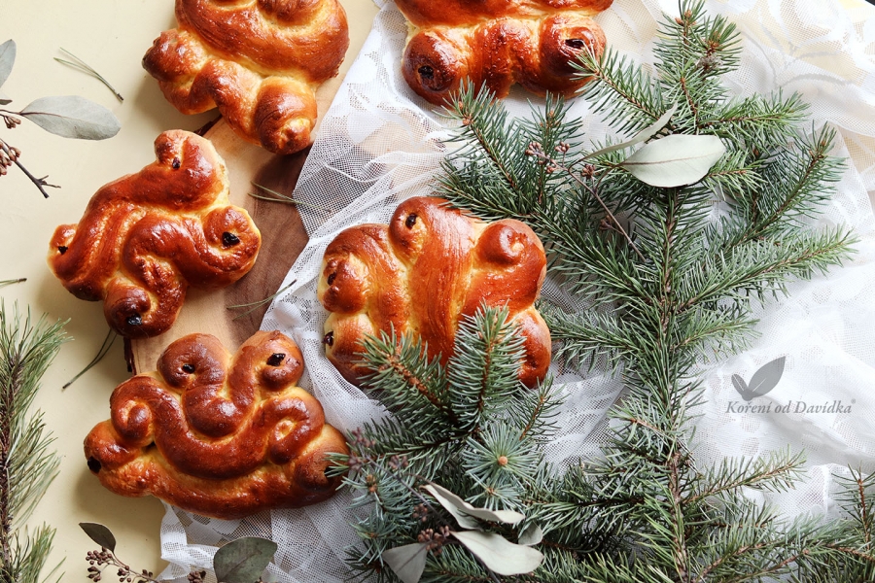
### Length of the straight line joining pixel [543, 73] and the dried eucalyptus leaf at [73, 118]? Use cm.
About 22.7 cm, straight-line.

### How much distance lies between the saffron bun at [219, 429] and the pine needle at [260, 301], point to point? Use cm.
Just about 7.4 cm.

### Report the depth value at the dried eucalyptus leaf at [73, 118]. Use cm.
Roughly 48.9 cm from the viewpoint.

### Tell me the distance between the camera and the pine needle at [260, 301]. Use cm.
Close to 54.5 cm.

### Please compute the straight-line distance between pixel [131, 455] and pixel [181, 94]. Use cm.
Estimated: 18.4 cm.

### Tell me how far into the scene the saffron bun at [219, 429] sits, measured from the camera. Use cm.
Somewhere near 50.6 cm.

